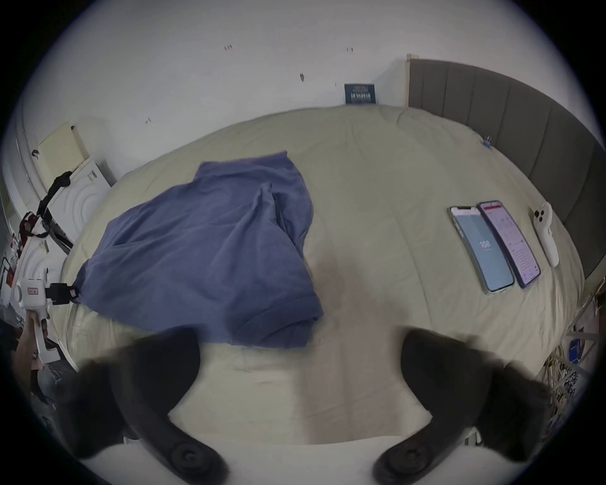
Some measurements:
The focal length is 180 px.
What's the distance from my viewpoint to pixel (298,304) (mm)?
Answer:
172
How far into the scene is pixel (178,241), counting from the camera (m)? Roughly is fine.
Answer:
0.23
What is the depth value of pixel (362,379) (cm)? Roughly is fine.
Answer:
12
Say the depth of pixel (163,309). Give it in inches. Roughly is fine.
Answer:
8
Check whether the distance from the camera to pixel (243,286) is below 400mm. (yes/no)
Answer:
yes
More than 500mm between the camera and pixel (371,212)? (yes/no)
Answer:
no
